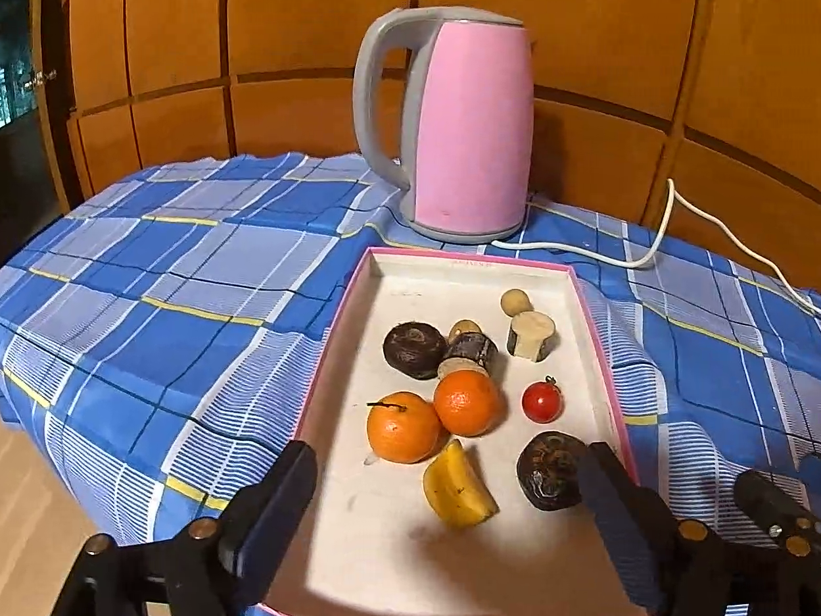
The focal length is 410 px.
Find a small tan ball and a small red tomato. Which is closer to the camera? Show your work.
Small tan ball: at (516, 301), depth ≈ 32.2 cm
Small red tomato: at (542, 401), depth ≈ 24.1 cm
Compare the depths: 24.1 < 32.2
Answer: small red tomato
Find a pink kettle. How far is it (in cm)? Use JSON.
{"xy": [470, 127], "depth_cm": 34.0}
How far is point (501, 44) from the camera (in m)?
0.294
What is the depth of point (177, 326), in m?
0.302
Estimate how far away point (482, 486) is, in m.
0.200
